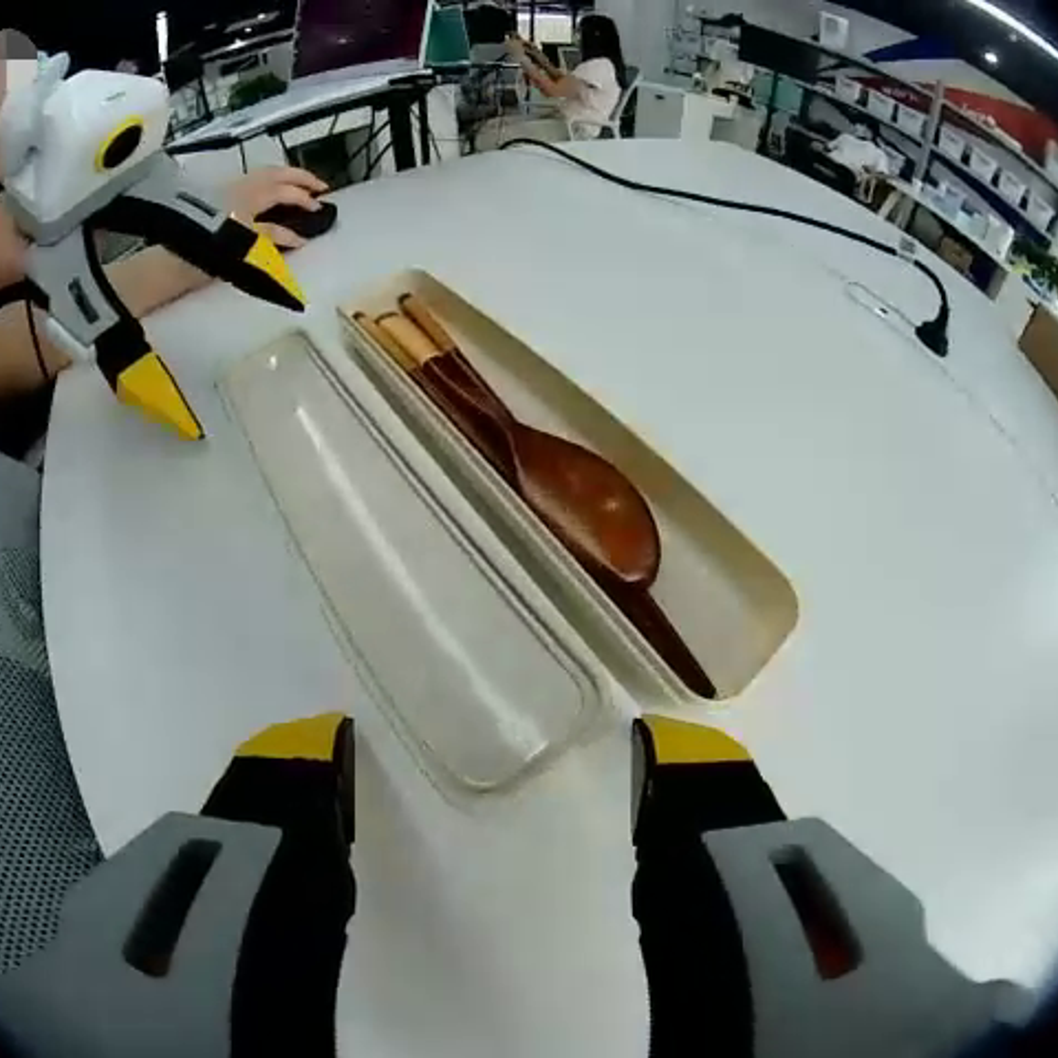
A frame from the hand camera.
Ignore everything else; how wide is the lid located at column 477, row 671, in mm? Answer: 58 mm
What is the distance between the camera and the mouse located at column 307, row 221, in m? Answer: 0.302 m
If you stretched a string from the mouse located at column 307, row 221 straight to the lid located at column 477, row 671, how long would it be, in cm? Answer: 35.8 cm
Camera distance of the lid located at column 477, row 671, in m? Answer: 0.135 m
